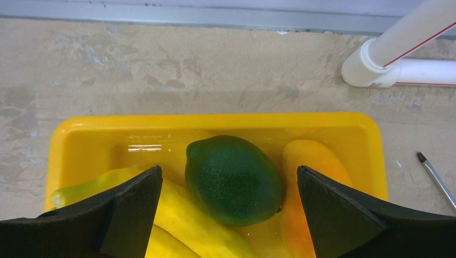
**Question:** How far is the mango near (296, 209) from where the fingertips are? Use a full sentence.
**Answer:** The straight-line distance between the gripper tips and the mango near (296, 209) is 72mm.

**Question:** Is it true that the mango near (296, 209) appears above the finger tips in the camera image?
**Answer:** No.

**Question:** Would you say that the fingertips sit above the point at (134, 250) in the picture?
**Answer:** Yes.

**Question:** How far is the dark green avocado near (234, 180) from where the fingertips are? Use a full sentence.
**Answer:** The straight-line distance between the gripper tips and the dark green avocado near (234, 180) is 22mm.

